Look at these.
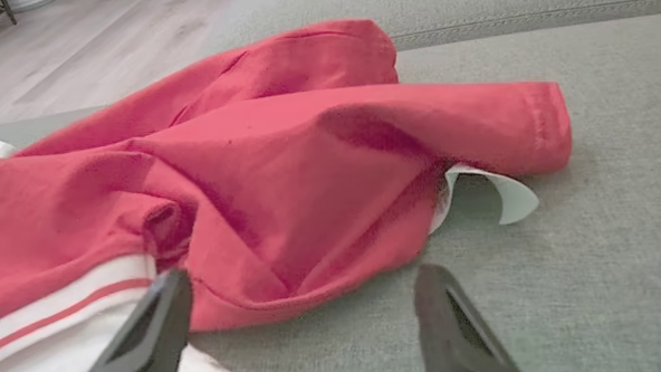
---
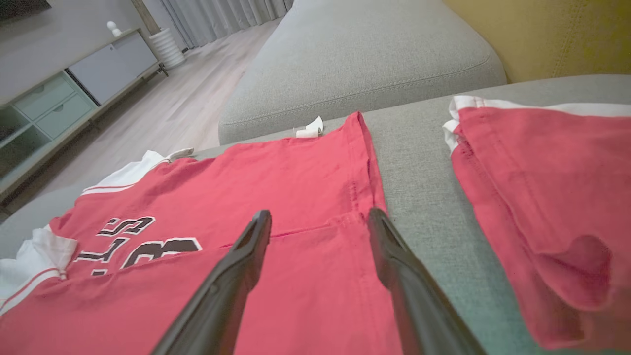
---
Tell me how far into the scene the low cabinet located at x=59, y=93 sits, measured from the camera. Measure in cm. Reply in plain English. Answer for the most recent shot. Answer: 162.5cm, roughly.
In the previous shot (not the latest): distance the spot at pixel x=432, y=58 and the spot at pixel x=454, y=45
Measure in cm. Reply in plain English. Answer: About 2.6cm apart.
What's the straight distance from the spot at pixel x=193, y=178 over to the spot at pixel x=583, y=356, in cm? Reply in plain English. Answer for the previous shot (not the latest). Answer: About 14.1cm apart.
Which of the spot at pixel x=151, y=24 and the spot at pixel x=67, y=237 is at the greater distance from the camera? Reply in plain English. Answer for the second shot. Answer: Looks like the spot at pixel x=151, y=24.
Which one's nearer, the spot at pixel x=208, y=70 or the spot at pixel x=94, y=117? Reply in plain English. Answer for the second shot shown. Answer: The spot at pixel x=94, y=117 is closer.
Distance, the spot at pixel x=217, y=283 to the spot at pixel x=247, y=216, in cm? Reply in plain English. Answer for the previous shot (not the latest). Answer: Roughly 2.6cm.
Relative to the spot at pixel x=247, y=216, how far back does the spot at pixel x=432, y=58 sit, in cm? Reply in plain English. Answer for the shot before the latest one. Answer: It's 17.9cm farther away.
